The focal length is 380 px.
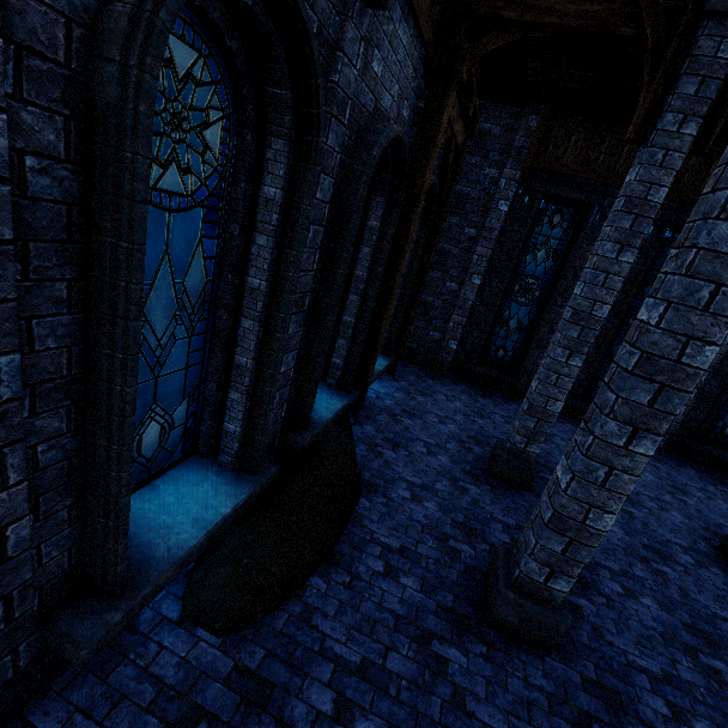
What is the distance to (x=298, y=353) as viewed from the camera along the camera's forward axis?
196 inches

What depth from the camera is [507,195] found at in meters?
9.99

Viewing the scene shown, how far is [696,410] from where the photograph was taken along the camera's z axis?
10.0m

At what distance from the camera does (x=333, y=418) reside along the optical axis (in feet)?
20.5

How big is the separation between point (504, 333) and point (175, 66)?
10.3m

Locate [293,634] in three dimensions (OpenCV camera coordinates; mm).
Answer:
(-634, 2449, 3419)

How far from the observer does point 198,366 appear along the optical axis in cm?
378

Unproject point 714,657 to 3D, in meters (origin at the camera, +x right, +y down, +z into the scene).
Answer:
(4.08, 3.43, 4.42)

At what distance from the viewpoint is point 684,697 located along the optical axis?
12.6 feet

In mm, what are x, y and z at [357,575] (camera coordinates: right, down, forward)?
(-72, 2336, 4181)

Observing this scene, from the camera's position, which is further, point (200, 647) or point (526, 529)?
point (526, 529)

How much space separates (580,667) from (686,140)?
6.38 m

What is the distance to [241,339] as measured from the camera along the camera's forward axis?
3754 mm

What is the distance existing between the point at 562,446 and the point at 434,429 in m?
3.39

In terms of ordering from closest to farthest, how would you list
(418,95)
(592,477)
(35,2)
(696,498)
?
(35,2), (592,477), (418,95), (696,498)

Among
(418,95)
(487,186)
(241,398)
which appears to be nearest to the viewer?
(241,398)

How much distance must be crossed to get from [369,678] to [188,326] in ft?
11.3

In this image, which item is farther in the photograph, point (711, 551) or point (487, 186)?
point (487, 186)

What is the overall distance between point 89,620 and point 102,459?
1204 millimetres

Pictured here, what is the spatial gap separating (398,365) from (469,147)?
605cm

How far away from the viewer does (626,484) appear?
3.33 m

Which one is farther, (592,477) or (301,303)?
(301,303)

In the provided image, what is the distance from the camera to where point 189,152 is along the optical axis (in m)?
2.84
